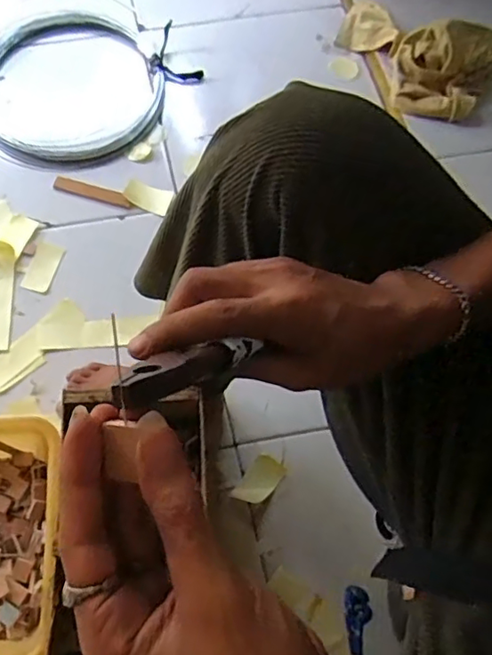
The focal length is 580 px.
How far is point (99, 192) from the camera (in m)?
0.959
